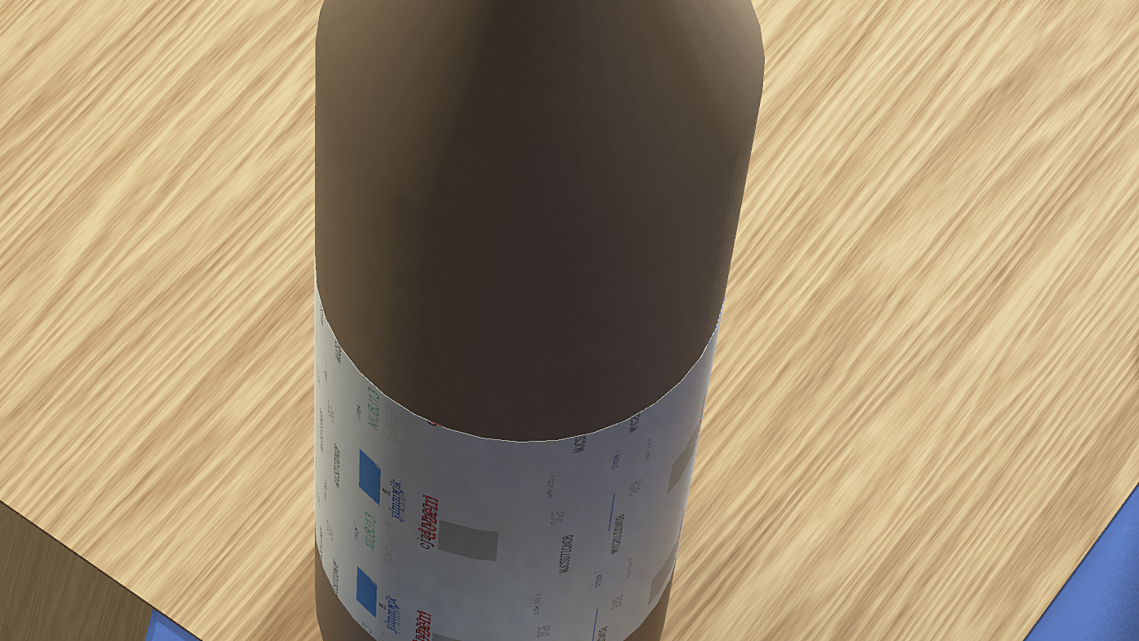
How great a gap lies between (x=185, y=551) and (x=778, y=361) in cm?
16.3

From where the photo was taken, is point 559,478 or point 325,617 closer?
point 559,478

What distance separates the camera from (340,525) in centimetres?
82.4

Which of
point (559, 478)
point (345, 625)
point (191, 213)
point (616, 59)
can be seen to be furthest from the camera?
point (191, 213)

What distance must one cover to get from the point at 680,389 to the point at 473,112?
0.370 ft

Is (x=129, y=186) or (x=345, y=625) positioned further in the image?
(x=129, y=186)

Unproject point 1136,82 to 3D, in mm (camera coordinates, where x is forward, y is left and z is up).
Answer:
(998, -157, 66)

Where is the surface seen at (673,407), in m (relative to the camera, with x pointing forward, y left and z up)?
(0.766, -0.022, -0.018)

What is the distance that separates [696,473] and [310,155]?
139mm

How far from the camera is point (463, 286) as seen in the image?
70.1 cm

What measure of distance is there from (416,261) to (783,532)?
241 mm

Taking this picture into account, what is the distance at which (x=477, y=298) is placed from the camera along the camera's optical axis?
70.3cm

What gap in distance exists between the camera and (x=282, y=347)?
937 mm

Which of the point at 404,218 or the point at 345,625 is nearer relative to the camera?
the point at 404,218

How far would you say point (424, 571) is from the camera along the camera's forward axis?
2.649ft

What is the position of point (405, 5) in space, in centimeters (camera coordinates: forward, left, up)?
(67.5, 3.1, 5.9)

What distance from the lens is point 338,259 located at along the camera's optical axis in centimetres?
73.2

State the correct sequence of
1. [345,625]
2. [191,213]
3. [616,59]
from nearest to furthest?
[616,59], [345,625], [191,213]

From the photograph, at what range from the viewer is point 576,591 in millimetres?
814

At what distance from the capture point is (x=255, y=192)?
96.2 centimetres

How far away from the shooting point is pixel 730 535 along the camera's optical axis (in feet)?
3.01

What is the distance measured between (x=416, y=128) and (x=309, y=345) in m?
0.27

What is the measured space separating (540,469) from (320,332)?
0.187 feet
